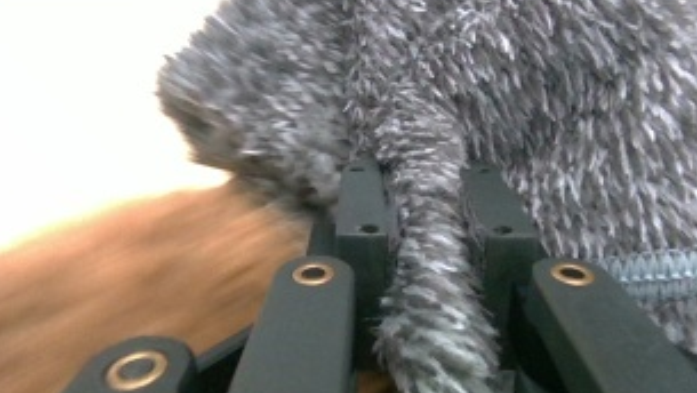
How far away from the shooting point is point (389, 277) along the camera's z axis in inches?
3.47

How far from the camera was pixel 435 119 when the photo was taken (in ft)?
0.373

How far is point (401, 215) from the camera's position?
96mm

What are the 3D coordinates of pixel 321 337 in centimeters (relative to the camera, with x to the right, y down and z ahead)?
(-0.3, 1.8, 6.3)

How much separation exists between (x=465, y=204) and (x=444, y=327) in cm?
2.5

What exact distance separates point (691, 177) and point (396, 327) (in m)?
0.074

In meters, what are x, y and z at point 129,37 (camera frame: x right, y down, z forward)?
(-0.142, -0.103, 0.335)

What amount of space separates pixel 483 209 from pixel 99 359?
64 mm

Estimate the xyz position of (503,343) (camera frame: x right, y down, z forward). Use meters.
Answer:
(0.027, 0.025, 0.083)

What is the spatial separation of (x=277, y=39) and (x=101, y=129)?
0.586ft

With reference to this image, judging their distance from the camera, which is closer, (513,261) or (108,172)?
(513,261)

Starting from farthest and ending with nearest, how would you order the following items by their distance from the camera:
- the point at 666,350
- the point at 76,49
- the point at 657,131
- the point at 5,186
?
the point at 76,49, the point at 5,186, the point at 657,131, the point at 666,350

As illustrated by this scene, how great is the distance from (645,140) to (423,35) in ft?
0.192

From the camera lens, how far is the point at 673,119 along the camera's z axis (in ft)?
0.346

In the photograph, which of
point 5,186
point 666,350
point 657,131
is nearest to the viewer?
point 666,350

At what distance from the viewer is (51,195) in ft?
0.810

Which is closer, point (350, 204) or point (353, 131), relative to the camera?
point (350, 204)

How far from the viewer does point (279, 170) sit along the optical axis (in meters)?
0.128

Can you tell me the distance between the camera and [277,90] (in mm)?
135

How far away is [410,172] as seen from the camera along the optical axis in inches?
4.00

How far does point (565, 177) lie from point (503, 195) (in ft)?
0.093

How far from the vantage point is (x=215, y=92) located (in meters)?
0.139
